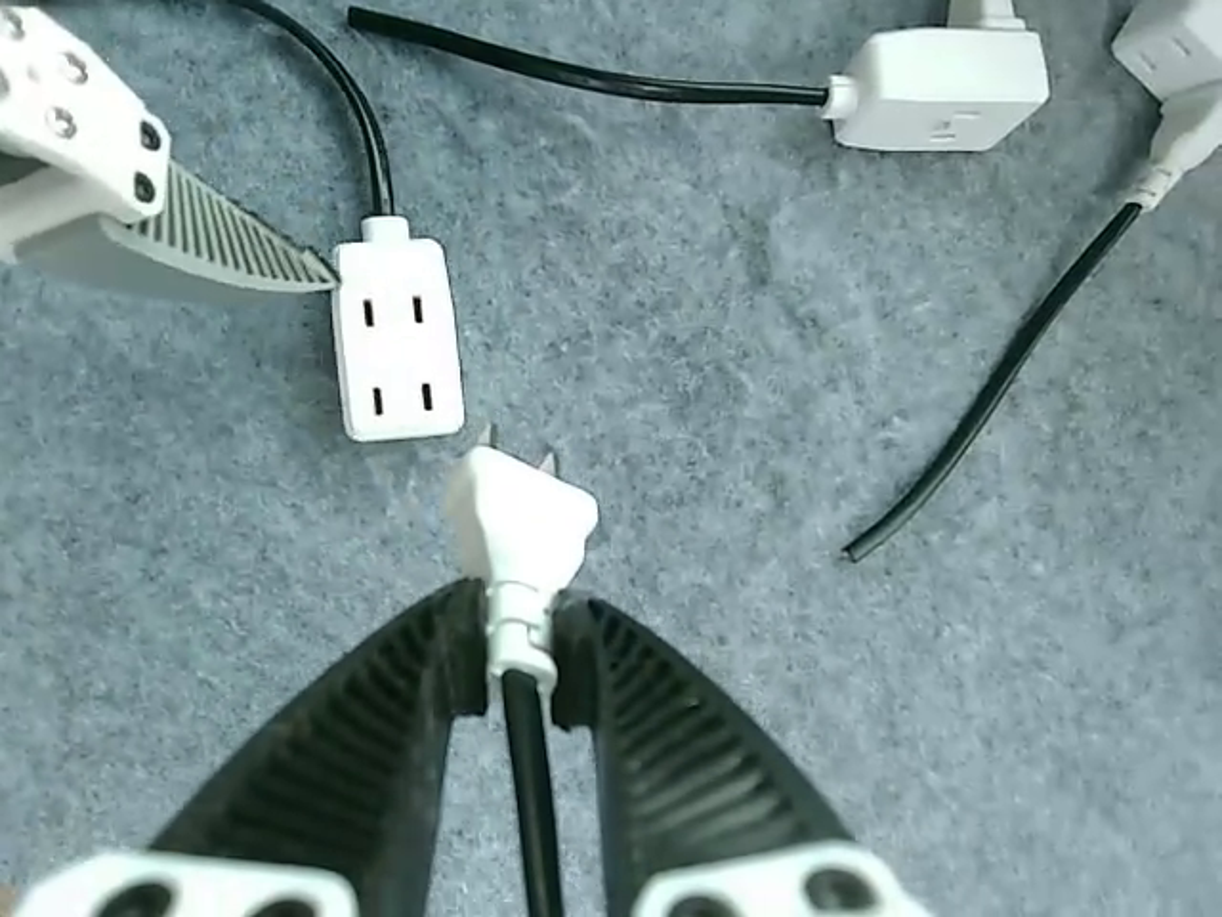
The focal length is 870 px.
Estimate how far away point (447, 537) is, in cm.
24.7
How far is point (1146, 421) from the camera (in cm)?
27.9
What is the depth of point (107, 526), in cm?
23.7
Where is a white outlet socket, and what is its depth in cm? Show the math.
Pixel: (398, 350)
Opposite edges: (381, 217), (407, 439)
Apparent size = √((407 − 381)² + (439 − 217)²) = 224 px
Actual size ≈ 5.9 cm
Depth = focal length × actual size / apparent size = 870 × 5.9 / 224 = 22.9 cm
